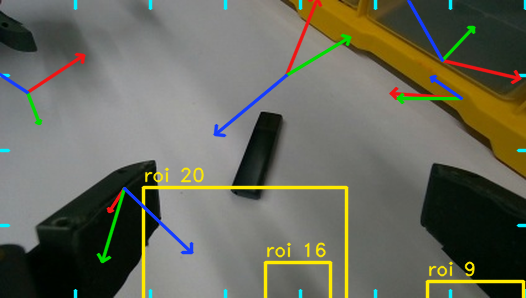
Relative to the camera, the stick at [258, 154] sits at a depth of 170 mm.
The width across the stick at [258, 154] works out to 17 mm.
